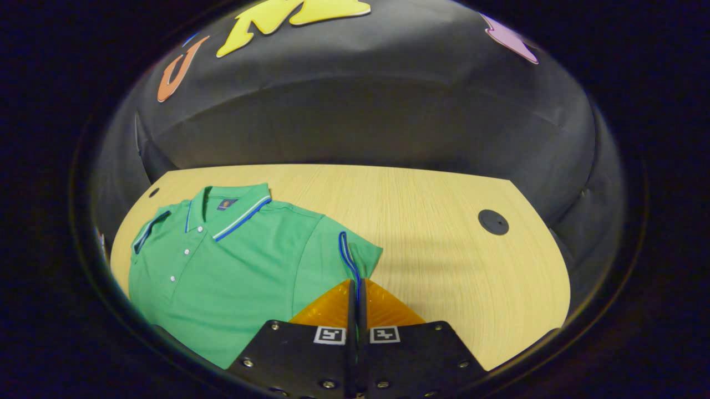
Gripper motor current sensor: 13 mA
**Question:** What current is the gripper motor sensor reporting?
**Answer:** 13 mA

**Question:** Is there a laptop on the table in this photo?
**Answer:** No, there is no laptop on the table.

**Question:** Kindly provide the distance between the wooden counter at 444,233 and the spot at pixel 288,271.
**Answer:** about 17.5 centimeters

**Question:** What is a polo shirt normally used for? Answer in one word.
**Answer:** Wearing

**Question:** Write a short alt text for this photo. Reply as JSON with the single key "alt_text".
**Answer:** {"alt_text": "A gripper with orange fingertips above a green polo shirt lying on a light wooden table"}

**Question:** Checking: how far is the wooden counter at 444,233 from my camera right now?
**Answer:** about 18.5 centimeters

